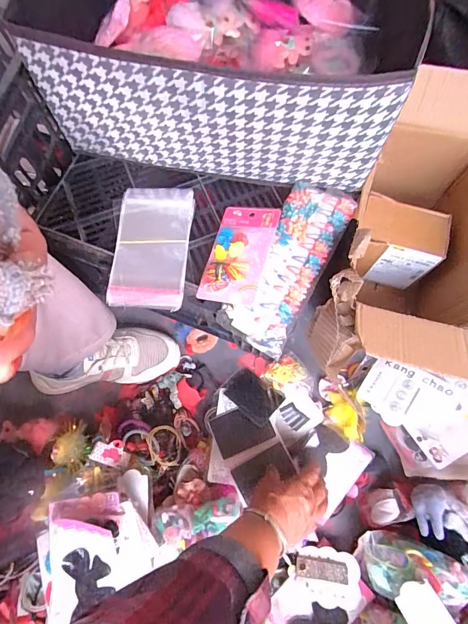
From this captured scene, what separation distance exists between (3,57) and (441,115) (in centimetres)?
68.0

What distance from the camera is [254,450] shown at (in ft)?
1.813

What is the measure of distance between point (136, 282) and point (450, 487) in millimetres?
516

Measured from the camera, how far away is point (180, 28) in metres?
0.473

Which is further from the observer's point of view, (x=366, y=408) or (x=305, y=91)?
(x=366, y=408)

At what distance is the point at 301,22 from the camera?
20.73 inches

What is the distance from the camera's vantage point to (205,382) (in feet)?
1.974

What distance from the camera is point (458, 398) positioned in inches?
21.19

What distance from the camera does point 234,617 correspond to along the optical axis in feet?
0.968

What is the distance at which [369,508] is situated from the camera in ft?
1.746

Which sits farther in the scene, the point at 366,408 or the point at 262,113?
the point at 366,408

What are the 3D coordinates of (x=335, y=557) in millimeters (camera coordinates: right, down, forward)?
(142, 344, 508)

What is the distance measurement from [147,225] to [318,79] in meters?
0.267

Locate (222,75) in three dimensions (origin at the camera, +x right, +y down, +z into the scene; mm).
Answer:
(-10, -216, 331)

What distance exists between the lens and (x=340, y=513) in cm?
55.2

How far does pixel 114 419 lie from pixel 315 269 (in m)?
0.392

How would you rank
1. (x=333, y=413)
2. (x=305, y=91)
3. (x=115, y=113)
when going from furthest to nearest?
(x=333, y=413)
(x=115, y=113)
(x=305, y=91)

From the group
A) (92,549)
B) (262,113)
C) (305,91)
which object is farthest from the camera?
(92,549)

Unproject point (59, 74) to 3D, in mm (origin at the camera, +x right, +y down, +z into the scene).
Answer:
(-182, -248, 379)

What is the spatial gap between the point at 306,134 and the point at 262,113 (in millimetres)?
55

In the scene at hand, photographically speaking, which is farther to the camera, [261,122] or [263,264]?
[263,264]

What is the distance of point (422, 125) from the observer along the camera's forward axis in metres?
0.502

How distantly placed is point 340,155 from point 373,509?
19.22 inches
